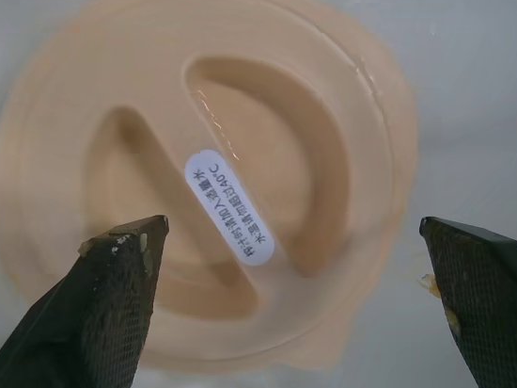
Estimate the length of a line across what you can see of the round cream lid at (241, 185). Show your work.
Real size ≈ 12.1 cm
Opposite edges: (23, 76), (386, 258)
Size in pixels = sqrt((386 - 23)^2 + (258 - 76)^2) = 406 px
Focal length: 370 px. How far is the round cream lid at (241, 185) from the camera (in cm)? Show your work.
Depth = focal length * real size / size in pixels = 370 * 12.1 / 406 = 11.0 cm
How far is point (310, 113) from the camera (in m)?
0.112
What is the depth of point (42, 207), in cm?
10.5
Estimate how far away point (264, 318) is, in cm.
11.9
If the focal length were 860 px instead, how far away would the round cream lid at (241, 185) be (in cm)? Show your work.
Depth = focal length * real size / size in pixels = 860 * 12.1 / 406 = 25.6 cm
